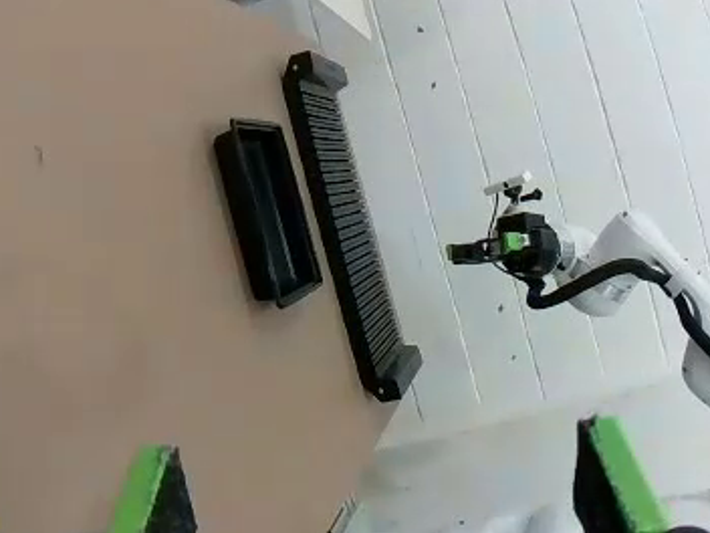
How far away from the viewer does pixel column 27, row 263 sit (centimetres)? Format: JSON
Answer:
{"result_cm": 40.4}
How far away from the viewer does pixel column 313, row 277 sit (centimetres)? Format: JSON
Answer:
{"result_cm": 79.8}
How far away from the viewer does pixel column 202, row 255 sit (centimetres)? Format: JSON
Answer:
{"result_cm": 62.3}
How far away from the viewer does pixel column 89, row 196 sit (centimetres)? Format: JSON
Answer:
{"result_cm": 48.2}
